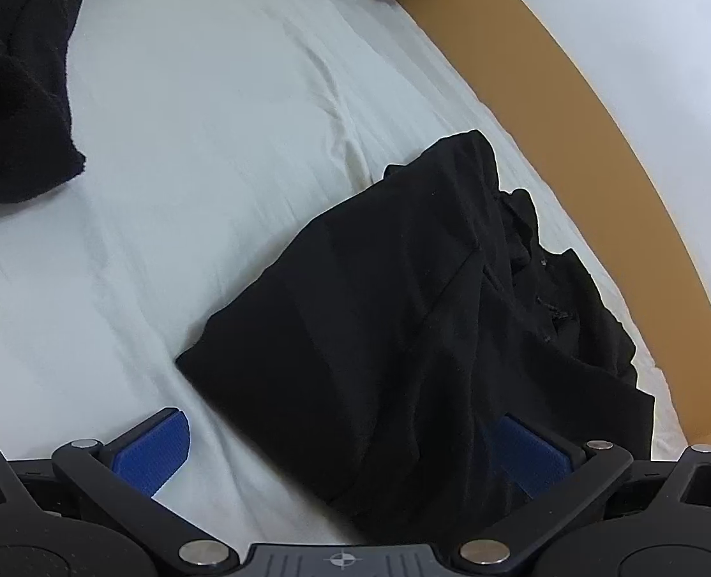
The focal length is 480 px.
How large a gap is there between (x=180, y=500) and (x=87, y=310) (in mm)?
72

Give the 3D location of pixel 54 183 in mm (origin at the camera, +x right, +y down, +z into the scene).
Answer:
(-108, -38, 144)

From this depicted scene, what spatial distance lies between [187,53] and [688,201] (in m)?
1.09

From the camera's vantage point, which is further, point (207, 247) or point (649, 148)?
point (649, 148)

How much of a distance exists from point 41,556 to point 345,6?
0.71m

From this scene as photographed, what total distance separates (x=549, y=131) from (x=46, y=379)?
1007 millimetres

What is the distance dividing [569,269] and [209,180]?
1.702ft

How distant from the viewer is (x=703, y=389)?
1014 mm

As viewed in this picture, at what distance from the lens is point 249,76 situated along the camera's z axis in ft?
1.02

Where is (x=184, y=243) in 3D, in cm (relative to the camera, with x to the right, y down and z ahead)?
(-7.4, -2.0, 19.7)

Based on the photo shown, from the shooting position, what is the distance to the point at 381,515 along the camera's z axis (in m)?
0.17

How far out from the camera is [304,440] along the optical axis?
165 mm

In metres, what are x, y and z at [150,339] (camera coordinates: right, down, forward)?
(-0.074, 0.018, 0.160)

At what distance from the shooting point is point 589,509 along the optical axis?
0.07m

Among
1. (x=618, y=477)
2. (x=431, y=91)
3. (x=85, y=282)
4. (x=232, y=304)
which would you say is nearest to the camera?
(x=618, y=477)

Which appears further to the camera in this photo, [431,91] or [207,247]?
[431,91]

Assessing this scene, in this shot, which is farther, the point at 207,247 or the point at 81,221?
the point at 207,247

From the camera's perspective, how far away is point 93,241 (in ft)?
0.53

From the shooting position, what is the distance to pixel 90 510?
70mm

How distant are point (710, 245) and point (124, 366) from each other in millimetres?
1221

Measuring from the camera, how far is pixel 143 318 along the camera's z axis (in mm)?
163

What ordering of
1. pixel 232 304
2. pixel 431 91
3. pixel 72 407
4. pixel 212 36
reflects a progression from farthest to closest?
pixel 431 91 → pixel 212 36 → pixel 232 304 → pixel 72 407

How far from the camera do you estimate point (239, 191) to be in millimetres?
242
